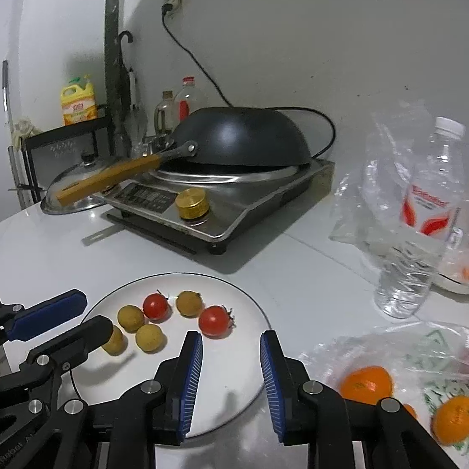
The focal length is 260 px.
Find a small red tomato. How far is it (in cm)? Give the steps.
Location: (216, 320)
Endpoints: (199, 326), (231, 317)
Size in the image = √((231 − 199)² + (326 − 317)²) = 33 px
Actual size ≈ 3.1 cm
Depth = focal length × actual size / size in the image = 260 × 3.1 / 33 = 24.4 cm
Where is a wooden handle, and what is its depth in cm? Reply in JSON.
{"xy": [116, 173], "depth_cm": 35.5}
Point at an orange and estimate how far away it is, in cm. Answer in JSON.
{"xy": [368, 384], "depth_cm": 15.7}
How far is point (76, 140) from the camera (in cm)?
91.4
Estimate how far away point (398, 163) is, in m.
0.245
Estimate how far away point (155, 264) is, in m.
0.344
